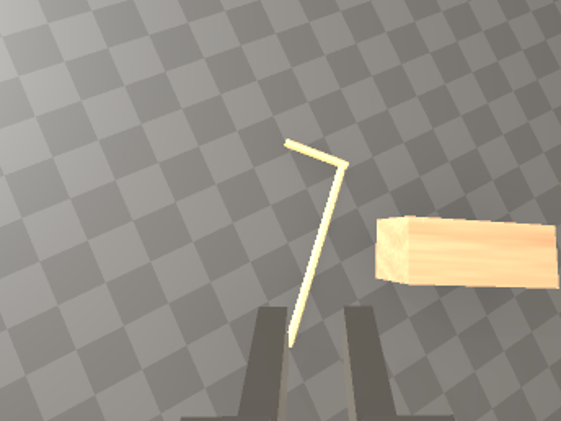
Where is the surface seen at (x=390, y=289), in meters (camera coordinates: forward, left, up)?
(0.188, -0.043, -0.029)

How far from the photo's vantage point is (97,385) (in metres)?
0.167

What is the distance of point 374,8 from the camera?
19.4cm

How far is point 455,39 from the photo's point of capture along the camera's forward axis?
20.1 cm

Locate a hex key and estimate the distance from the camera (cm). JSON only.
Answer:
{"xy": [322, 230], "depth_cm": 18.1}

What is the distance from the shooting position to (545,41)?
0.693 ft

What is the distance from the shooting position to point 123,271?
170 mm

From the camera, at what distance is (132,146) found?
0.172m

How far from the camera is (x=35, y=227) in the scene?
6.49 inches

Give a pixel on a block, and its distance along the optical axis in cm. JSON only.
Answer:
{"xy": [467, 253], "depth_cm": 16.5}

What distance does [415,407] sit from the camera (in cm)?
18.8

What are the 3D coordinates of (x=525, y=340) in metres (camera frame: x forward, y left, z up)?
(0.199, -0.101, -0.052)
